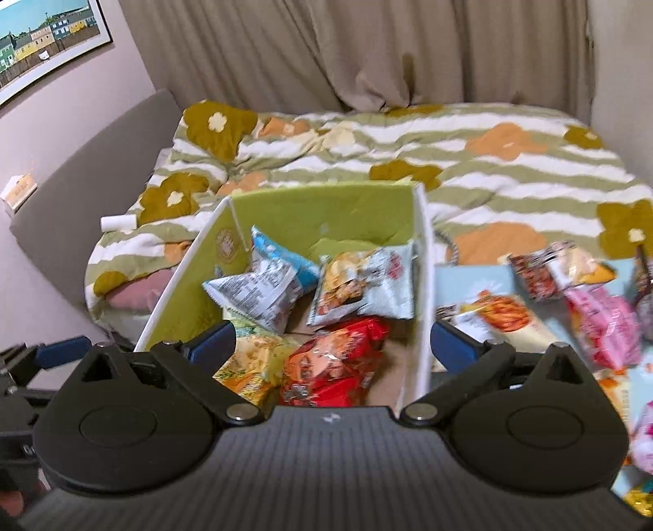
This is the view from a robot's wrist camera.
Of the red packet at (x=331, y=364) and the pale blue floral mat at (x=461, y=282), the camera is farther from the pale blue floral mat.
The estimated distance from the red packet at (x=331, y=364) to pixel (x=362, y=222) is 0.187 m.
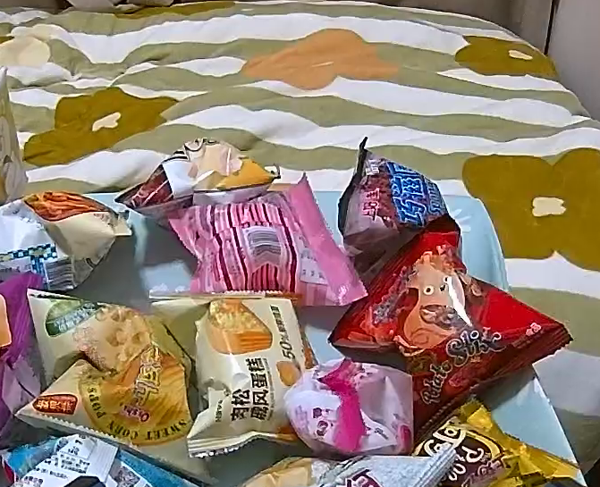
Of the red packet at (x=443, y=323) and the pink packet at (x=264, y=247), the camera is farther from the pink packet.
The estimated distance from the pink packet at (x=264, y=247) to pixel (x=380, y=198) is 0.086 m.
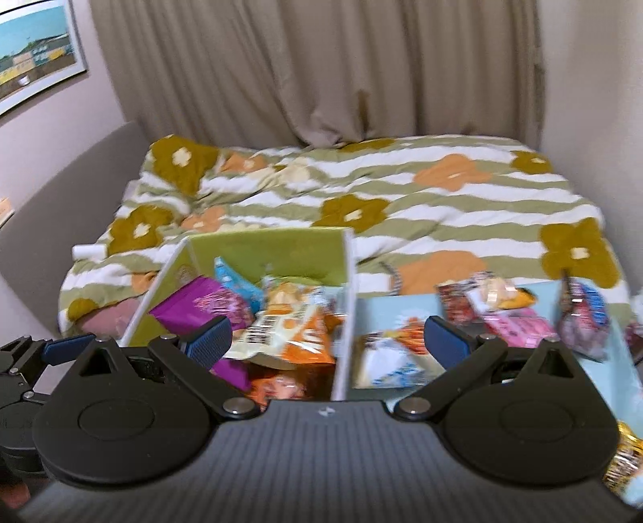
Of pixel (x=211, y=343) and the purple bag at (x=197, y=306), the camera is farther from the purple bag at (x=197, y=306).
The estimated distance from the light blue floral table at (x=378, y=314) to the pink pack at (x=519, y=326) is 0.194 m.
